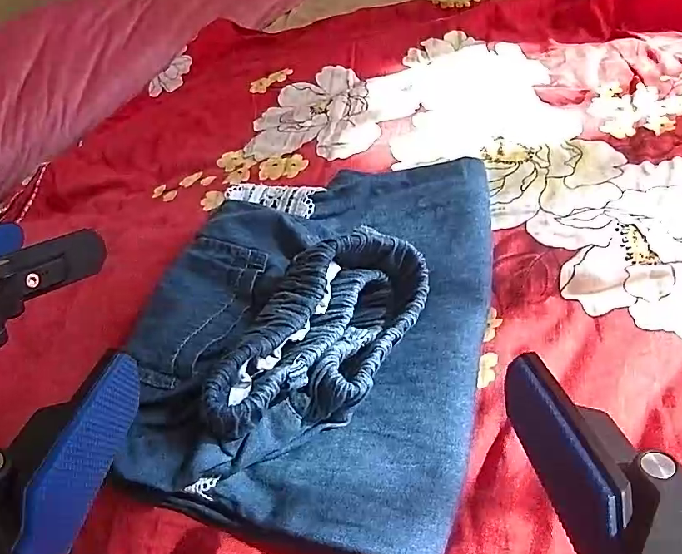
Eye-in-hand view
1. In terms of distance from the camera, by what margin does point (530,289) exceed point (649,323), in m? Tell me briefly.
Something like 0.035 metres.
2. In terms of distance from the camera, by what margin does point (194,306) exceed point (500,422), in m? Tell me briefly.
Something like 0.051 metres.
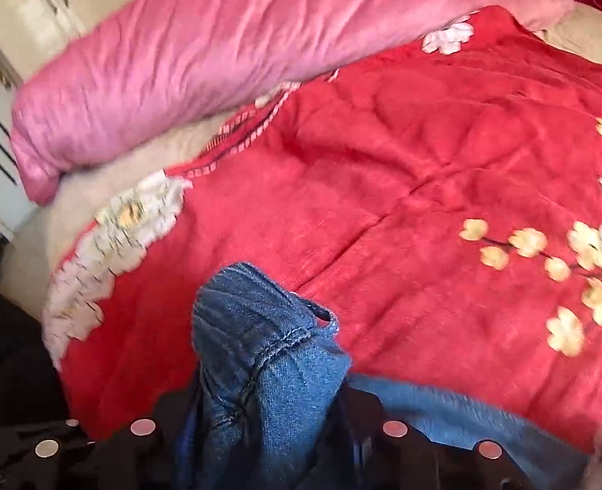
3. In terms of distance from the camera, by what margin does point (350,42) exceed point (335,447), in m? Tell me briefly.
Something like 0.265 metres.
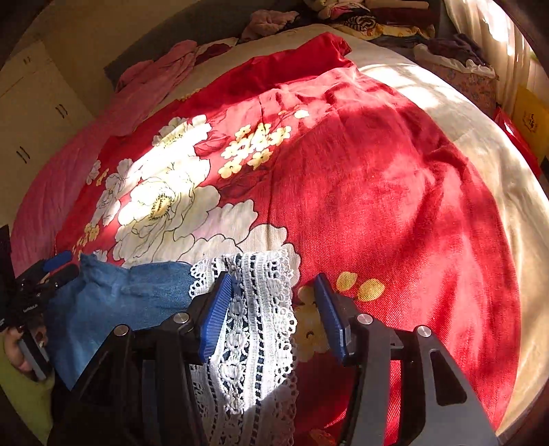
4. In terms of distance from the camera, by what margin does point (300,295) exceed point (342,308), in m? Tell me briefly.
Something like 0.039 metres.
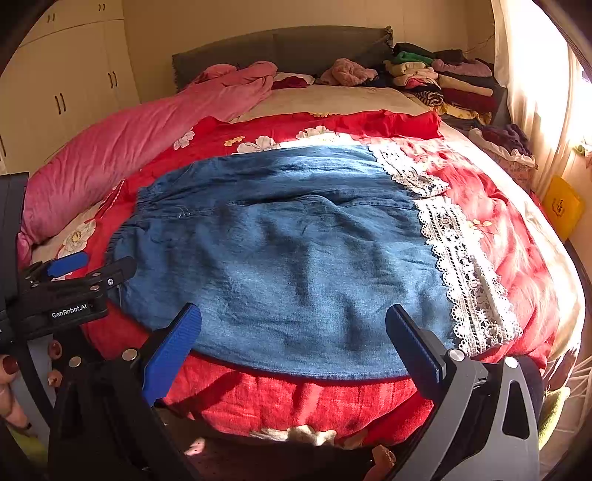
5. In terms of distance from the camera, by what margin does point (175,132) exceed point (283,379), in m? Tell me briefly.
Something like 0.418 metres.
